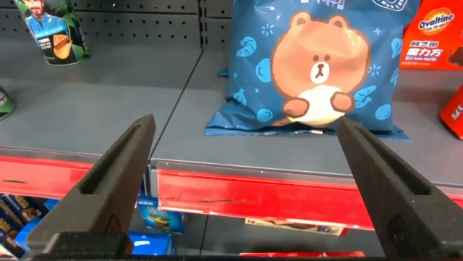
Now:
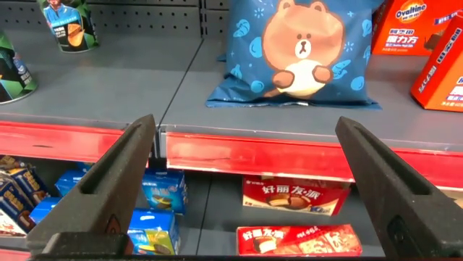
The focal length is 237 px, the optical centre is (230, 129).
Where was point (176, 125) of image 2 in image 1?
[168, 163]
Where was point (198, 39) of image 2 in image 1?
[197, 49]
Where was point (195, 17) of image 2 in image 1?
[195, 26]
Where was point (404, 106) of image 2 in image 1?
[434, 134]
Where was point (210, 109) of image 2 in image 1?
[209, 139]
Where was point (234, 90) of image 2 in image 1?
[238, 117]
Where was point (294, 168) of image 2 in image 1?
[307, 213]
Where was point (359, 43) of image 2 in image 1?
[386, 66]
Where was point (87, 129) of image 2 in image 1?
[66, 163]
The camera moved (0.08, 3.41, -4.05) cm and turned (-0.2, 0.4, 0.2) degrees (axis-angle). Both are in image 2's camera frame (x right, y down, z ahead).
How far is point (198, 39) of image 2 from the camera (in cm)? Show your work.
In image 1: (197, 49)
Lens distortion: small
Corrected for the turn = (197, 49) rotated by (0.2, -0.4, -0.2) degrees = (195, 48)
Parallax in y = 48 - 39 = 9 px, too small to triangulate
Depth ~ 49.5 cm
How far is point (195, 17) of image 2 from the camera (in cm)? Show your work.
In image 1: (195, 26)
Lens distortion: small
Corrected for the turn = (195, 26) rotated by (0.2, -0.4, -0.2) degrees = (193, 25)
Parallax in y = 25 - 17 = 8 px, too small to triangulate
Depth ~ 48.5 cm
